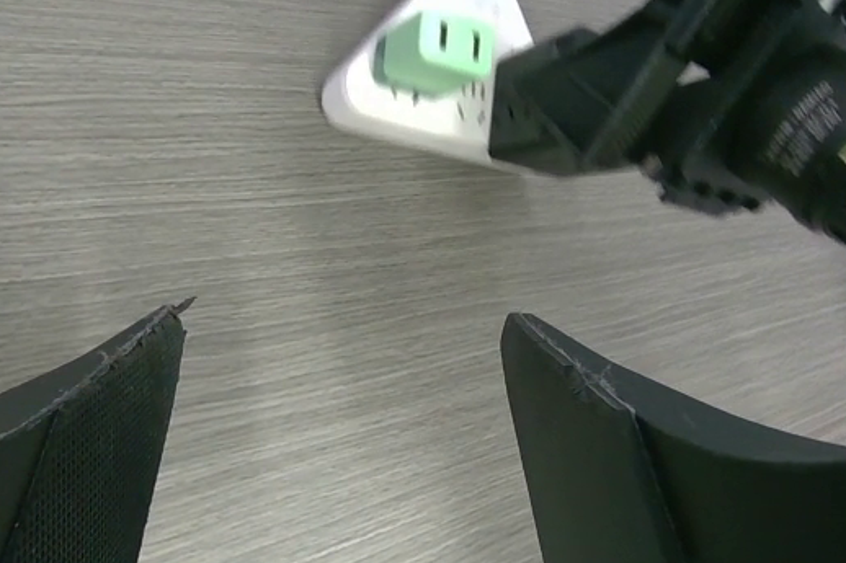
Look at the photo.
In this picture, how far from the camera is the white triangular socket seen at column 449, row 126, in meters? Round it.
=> Around 0.33 m
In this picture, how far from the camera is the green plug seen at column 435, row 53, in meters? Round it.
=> Around 0.28 m
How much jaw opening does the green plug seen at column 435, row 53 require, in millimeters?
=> Around 54 mm
